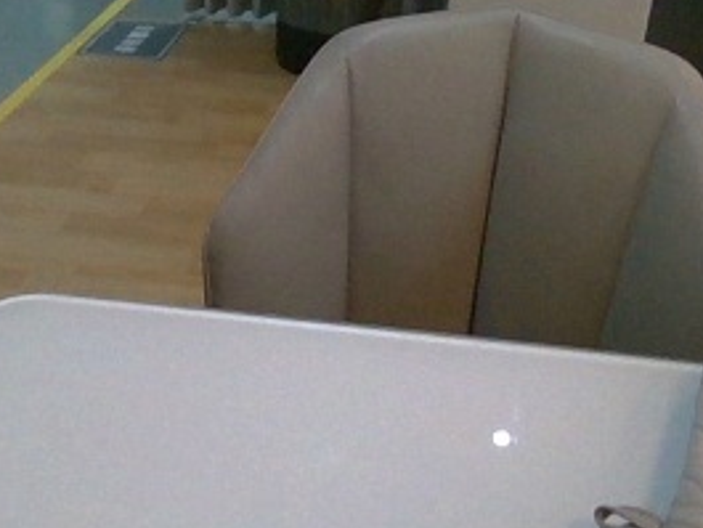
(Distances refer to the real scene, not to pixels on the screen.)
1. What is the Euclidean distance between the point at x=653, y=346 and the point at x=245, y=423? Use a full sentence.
The vector from the point at x=653, y=346 to the point at x=245, y=423 has a length of 38.3 centimeters.
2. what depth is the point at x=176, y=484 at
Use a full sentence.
The range from the camera to the point at x=176, y=484 is 63.9 centimeters.
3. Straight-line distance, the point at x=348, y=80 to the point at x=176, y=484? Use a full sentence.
The direct distance between the point at x=348, y=80 and the point at x=176, y=484 works out to 42.7 centimeters.
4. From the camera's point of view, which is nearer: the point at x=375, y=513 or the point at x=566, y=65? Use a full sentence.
For the point at x=375, y=513 versus the point at x=566, y=65, closer to the camera is the point at x=375, y=513.
